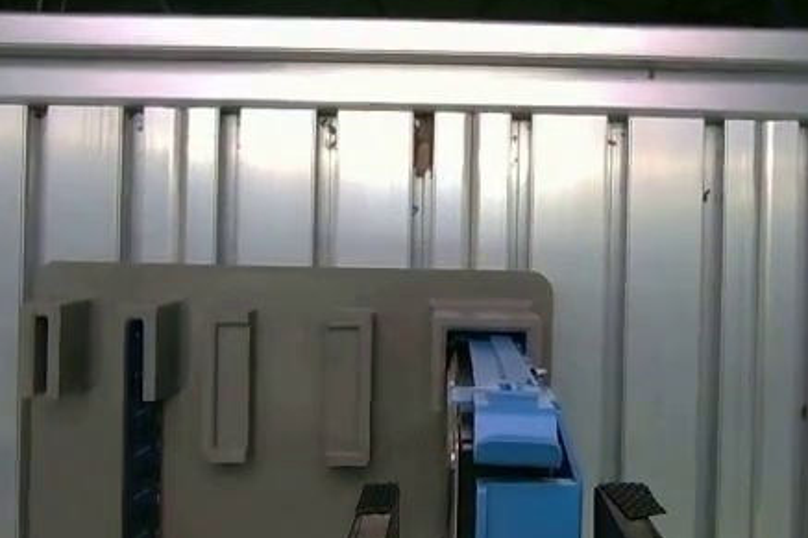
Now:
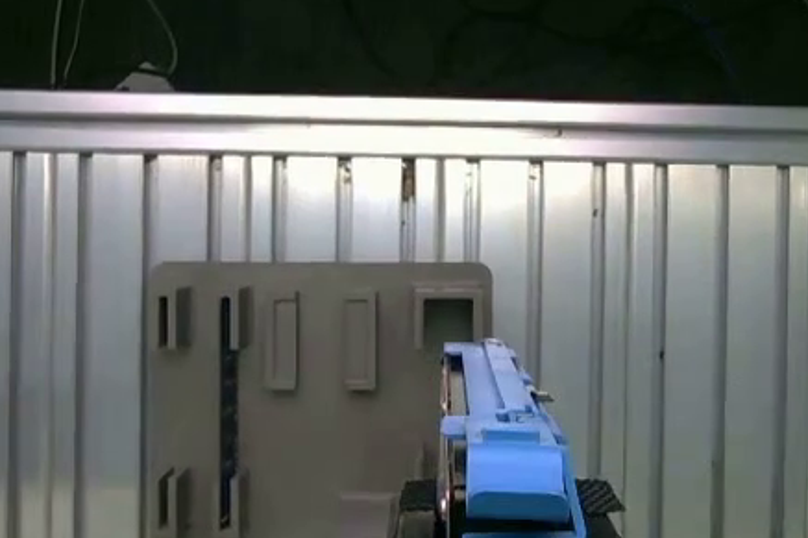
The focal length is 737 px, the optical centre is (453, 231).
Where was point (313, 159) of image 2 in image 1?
[280, 113]
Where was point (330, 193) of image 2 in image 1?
[304, 164]
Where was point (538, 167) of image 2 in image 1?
[621, 126]
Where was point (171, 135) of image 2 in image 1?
[68, 77]
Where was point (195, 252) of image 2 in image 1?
[101, 249]
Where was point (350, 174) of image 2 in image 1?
[335, 136]
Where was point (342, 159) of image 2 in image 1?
[324, 114]
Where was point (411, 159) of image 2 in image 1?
[427, 114]
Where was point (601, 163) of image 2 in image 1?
[717, 121]
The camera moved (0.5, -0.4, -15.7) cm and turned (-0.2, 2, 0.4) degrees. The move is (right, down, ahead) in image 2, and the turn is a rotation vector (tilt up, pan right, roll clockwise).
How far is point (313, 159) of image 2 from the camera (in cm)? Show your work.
Match in image 1: (280, 113)
Lens distortion: small
With the camera's turn undone = (280, 113) rotated by (0.2, -2, -0.4) degrees = (252, 111)
Shift in x = 252 − 313 = -61 px
Pixels from centre = 252 − 453 = -201 px
Depth = (focal length × move right − pixels from centre × move ahead) / shift = (737 × 0.5 − (-201) × (-15.7)) / (-61) = (368.5 − 3155.7) / (-61) = -2787.2 / (-61) = 45.7 cm
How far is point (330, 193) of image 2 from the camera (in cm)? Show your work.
Match in image 1: (304, 164)
Lens distortion: small
With the camera's turn undone = (304, 164) rotated by (0.2, -2, -0.4) degrees = (276, 162)
Shift in x = 276 − 330 = -54 px
Pixels from centre = 276 − 453 = -177 px
Depth = (focal length × move right − pixels from centre × move ahead) / shift = (737 × 0.5 − (-177) × (-15.7)) / (-54) = (368.5 − 2778.9) / (-54) = -2410.4 / (-54) = 44.6 cm
